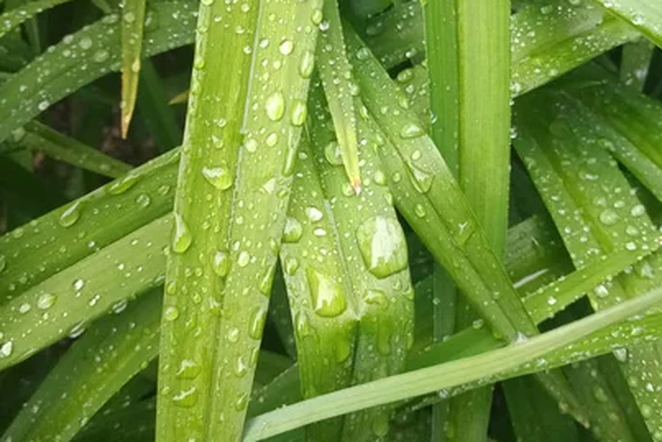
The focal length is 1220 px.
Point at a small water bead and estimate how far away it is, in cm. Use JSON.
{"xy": [381, 245], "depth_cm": 24.5}
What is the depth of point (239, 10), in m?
0.251
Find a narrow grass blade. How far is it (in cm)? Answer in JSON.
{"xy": [234, 184], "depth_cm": 24.1}
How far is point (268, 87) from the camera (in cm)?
24.7
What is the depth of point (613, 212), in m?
0.283
